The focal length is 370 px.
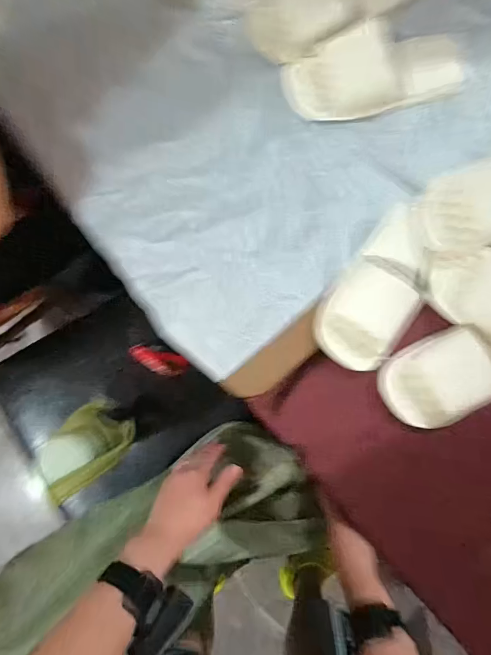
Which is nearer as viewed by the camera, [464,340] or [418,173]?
[464,340]

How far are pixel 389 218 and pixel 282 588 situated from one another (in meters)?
1.08

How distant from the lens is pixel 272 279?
51.5cm

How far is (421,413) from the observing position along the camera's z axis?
1.558 feet

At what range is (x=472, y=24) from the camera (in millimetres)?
584

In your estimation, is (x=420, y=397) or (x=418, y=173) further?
(x=418, y=173)

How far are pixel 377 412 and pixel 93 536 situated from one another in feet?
1.38

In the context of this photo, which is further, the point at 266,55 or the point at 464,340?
the point at 266,55

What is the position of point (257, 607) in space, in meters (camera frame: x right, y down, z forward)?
(0.036, 0.837, 1.107)

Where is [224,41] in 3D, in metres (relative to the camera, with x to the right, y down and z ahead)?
(-0.031, -0.421, 0.547)

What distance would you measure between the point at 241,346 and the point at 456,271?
1.011 feet

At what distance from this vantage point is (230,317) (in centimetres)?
50.7

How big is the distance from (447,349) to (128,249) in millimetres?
434

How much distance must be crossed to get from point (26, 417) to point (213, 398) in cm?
37.7

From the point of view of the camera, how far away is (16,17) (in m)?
0.50

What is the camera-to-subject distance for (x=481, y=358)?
44.3 cm

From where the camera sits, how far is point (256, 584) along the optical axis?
112.5 centimetres

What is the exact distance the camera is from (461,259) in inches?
19.53

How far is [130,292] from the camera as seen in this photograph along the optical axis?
515 mm

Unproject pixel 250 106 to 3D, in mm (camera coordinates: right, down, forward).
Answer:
(8, -325, 545)

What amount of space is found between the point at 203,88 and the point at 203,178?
13.8 centimetres
